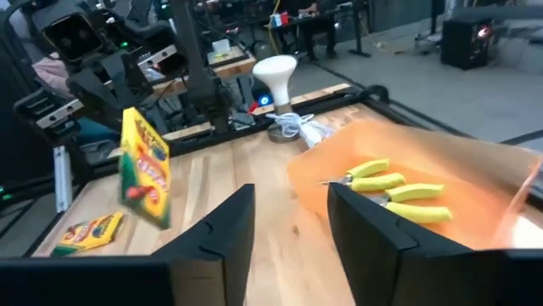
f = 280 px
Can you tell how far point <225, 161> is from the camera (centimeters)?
Approximately 61.6 centimeters.
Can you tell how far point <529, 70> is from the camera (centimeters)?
Approximately 249.6 centimeters.
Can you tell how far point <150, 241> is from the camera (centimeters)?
Approximately 43.7 centimeters.
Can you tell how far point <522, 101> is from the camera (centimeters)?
Approximately 207.8 centimeters.
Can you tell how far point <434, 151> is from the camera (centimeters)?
Approximately 40.7 centimeters.
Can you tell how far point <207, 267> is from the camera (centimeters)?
Approximately 5.0 centimeters.
